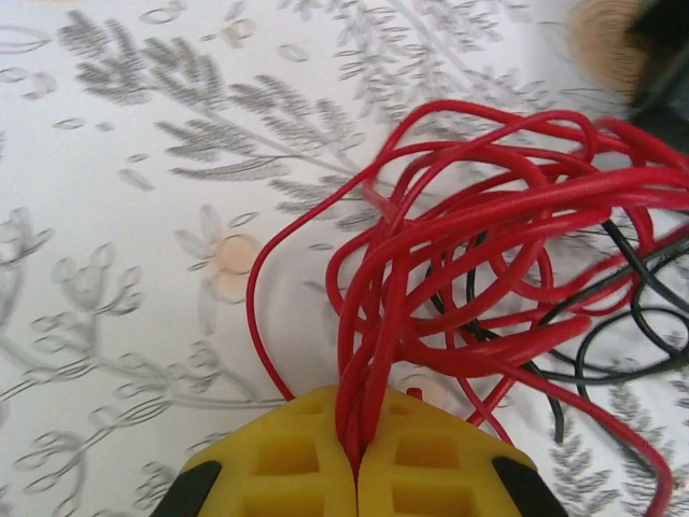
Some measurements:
1. What's the camera's distance to the floral table @ (109, 324)?
9.9 cm
2. If I'm looking through this camera, how far away is the spot at (67, 466)?
9.1 cm
3. The spot at (478, 71) is how far from the camera?
12.6 cm
4. When you look at this picture and think about how far things are from the camera, which would you say is nearer, the spot at (90, 316) or the spot at (359, 410)?
The spot at (359, 410)
